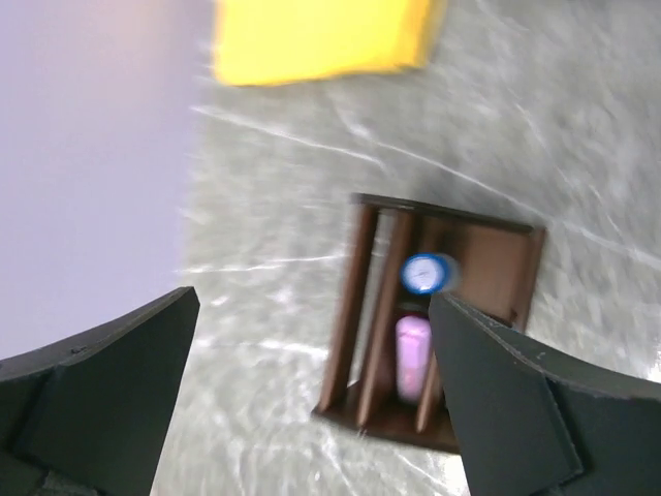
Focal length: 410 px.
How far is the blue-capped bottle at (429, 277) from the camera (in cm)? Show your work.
Real size ~ 2.9 cm
Edges: (429, 253), (429, 295)
Size in the image = 295 - 253 = 42 px
Distance = focal length * real size / size in the image = 410 * 2.9 / 42 = 28.3 cm
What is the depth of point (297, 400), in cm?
49.3
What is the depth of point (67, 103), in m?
0.447
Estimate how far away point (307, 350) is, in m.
0.490
